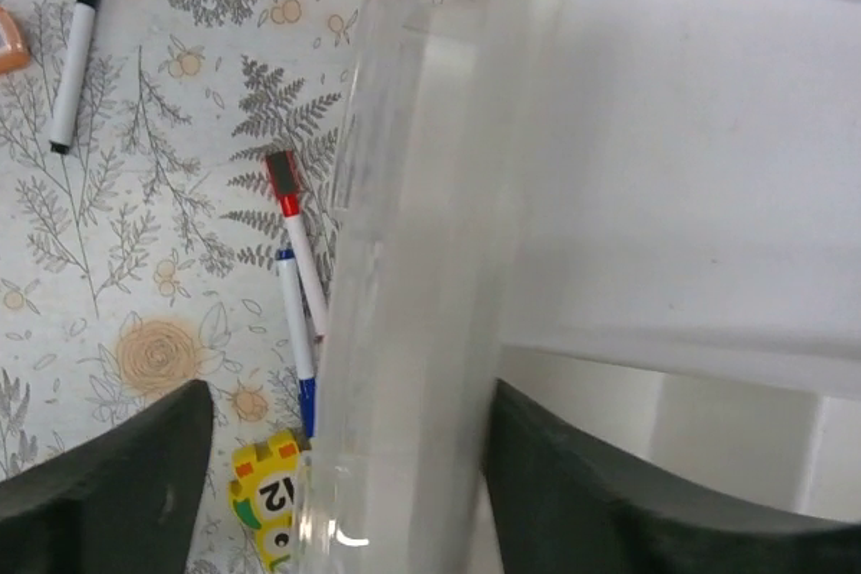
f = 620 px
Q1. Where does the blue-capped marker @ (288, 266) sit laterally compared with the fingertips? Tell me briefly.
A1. About 3.1 cm to the left, I think.

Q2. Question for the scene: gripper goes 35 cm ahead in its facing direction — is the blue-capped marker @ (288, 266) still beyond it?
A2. no

